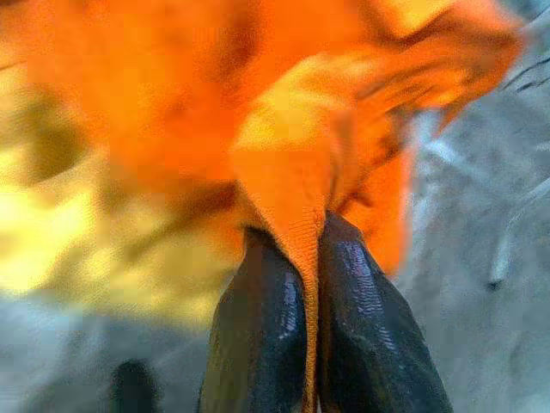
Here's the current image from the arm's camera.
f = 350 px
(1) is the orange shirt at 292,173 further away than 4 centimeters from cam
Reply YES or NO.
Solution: YES
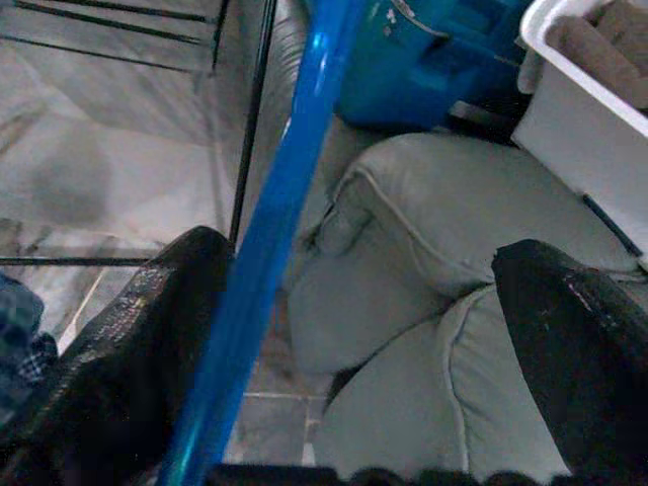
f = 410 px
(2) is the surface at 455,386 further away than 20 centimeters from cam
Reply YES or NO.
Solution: YES
